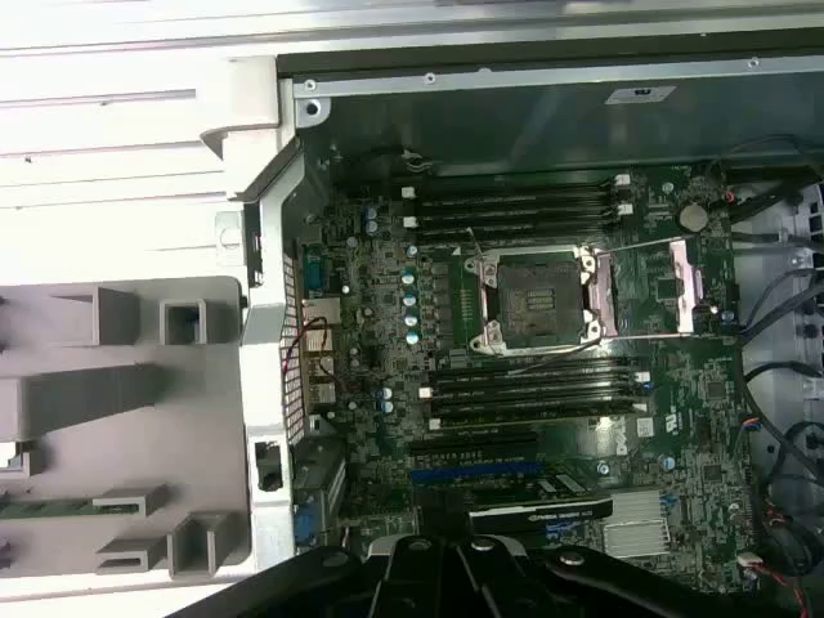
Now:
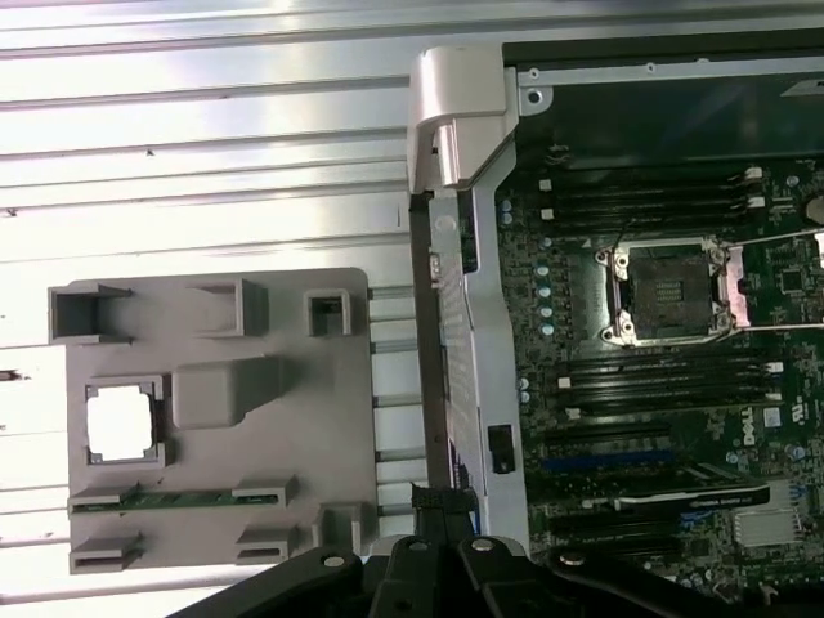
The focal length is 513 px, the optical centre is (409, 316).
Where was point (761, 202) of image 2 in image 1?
[629, 209]
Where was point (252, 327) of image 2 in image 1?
[120, 335]
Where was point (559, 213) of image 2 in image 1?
[425, 220]
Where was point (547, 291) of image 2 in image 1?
[412, 300]
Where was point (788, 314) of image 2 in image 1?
[662, 323]
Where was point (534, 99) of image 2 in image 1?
[313, 111]
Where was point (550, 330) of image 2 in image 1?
[415, 339]
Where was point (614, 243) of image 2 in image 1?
[483, 251]
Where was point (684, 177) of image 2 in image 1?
[556, 183]
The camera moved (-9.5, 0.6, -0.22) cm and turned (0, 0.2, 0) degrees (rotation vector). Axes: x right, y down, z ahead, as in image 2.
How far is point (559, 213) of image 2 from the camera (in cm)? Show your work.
In image 1: (425, 220)
Lens distortion: small
With the camera's turn undone = (425, 220) rotated by (0, -0.2, 0) degrees = (423, 220)
Shift in x = 423 - 559 = -136 px
Pixels from centre = 423 - 409 = 14 px
Depth = (focal length · move right - pixels from centre · move ahead) / shift = (513 · (-9.5) - 14 · (-0.22)) / (-136) = (-4873.5 - (-3.08)) / (-136) = -4870.42 / (-136) = 35.8 cm
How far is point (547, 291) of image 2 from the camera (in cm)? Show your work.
In image 1: (412, 300)
Lens distortion: small
With the camera's turn undone = (412, 300) rotated by (0, -0.2, 0) degrees = (410, 300)
Shift in x = 410 - 547 = -137 px
Pixels from centre = 410 - 409 = 1 px
Depth = (focal length · move right - pixels from centre · move ahead) / shift = (513 · (-9.5) - 1 · (-0.22)) / (-137) = (-4873.5 - (-0.22)) / (-137) = -4873.28 / (-137) = 35.6 cm
